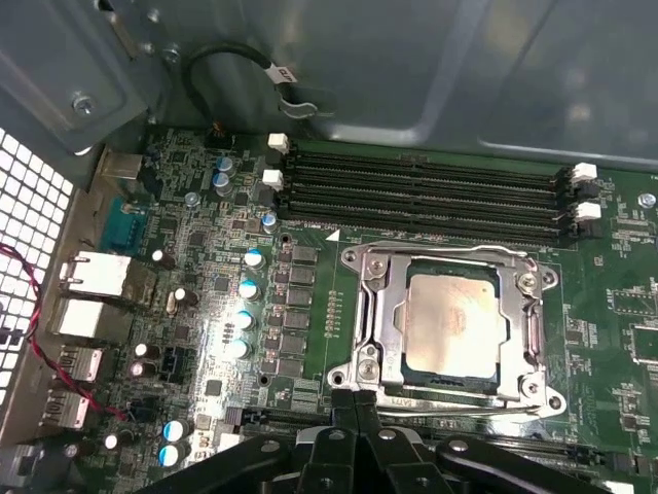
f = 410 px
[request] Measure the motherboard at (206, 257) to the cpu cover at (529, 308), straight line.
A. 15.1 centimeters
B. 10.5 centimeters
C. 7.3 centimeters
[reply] A. 15.1 centimeters
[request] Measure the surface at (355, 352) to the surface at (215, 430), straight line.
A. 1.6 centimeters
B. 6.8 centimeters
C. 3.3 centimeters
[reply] B. 6.8 centimeters
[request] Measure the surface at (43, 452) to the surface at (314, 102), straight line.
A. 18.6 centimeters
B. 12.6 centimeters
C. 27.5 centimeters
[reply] A. 18.6 centimeters
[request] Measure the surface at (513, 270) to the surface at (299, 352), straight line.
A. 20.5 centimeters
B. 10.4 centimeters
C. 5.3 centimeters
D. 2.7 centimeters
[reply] B. 10.4 centimeters
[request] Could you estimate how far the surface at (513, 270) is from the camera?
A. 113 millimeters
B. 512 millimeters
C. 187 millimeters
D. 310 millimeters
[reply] C. 187 millimeters
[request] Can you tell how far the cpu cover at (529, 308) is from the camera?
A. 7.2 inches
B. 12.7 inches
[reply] A. 7.2 inches
